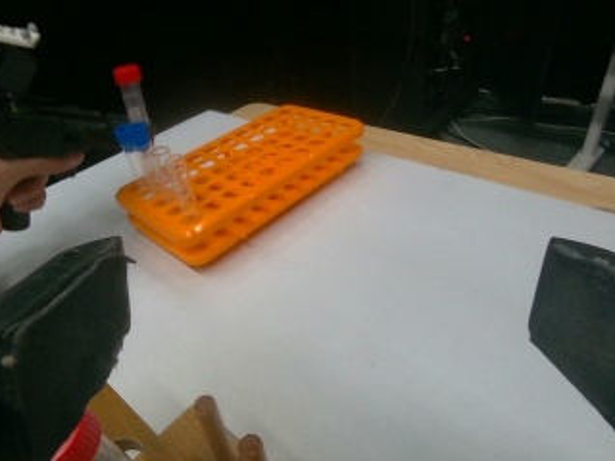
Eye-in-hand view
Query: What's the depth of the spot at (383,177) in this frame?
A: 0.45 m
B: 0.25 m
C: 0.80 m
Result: A: 0.45 m
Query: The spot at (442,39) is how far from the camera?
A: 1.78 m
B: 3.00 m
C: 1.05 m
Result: A: 1.78 m
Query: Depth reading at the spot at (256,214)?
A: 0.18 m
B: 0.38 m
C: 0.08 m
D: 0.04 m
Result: B: 0.38 m
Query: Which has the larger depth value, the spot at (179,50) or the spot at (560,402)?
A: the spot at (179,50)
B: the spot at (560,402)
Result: A: the spot at (179,50)
